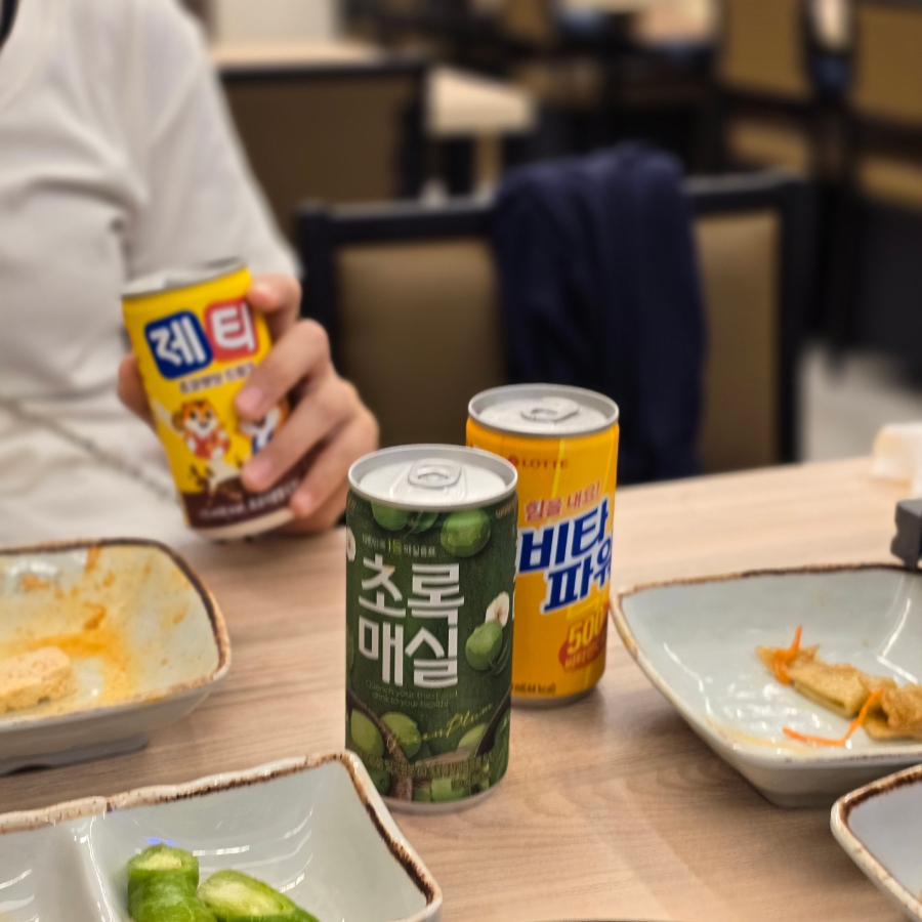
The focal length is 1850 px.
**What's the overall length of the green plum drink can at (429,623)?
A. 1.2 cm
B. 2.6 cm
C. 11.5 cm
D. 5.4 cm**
C

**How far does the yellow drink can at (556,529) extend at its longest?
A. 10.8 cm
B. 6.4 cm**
A

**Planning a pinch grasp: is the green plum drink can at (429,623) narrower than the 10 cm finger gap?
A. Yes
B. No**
A

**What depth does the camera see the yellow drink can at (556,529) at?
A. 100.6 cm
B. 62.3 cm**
B

